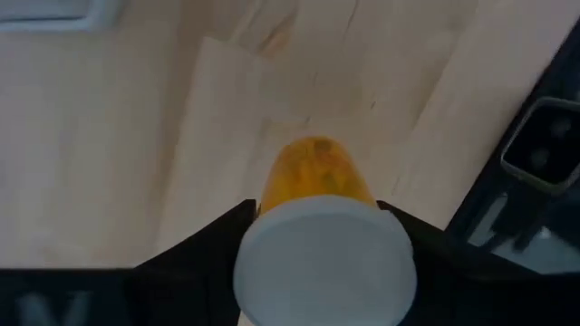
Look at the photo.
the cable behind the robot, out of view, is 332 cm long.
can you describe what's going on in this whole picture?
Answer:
it's a dim, blurry view looking down at a light wooden surface. a gripper's dark jaws at the bottom are around an orange bottle-like object with a round white end facing the camera. there are dark items along the right edge and part of a pale object in the top left corner.
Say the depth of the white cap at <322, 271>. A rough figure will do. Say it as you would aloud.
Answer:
seven centimetres
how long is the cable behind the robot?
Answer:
the cable behind the robot is 332 cm long.
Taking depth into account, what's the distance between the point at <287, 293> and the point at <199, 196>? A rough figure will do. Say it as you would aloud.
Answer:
fifteen centimetres
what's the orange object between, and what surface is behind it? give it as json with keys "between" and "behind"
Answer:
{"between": "dark gripper jaws", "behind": "light wooden surface"}
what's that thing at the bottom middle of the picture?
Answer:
it looks like an orange bottle or container with a round white cap facing the camera.
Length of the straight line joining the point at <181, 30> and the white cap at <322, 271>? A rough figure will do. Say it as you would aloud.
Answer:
sixteen centimetres
